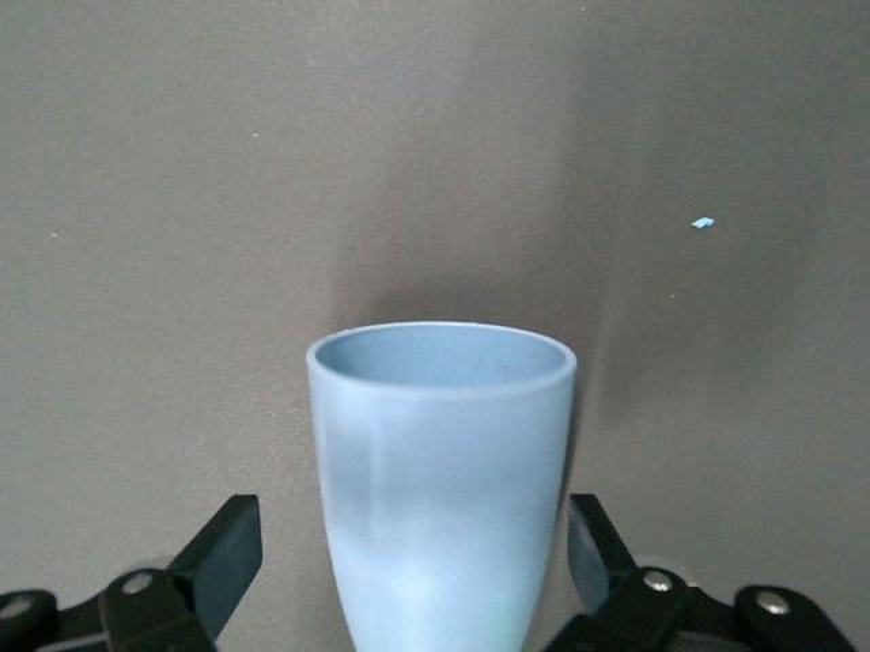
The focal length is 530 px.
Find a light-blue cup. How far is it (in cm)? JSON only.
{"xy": [442, 417], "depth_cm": 13.3}
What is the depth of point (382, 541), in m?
0.143
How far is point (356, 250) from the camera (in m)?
0.193
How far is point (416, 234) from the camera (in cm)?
19.2
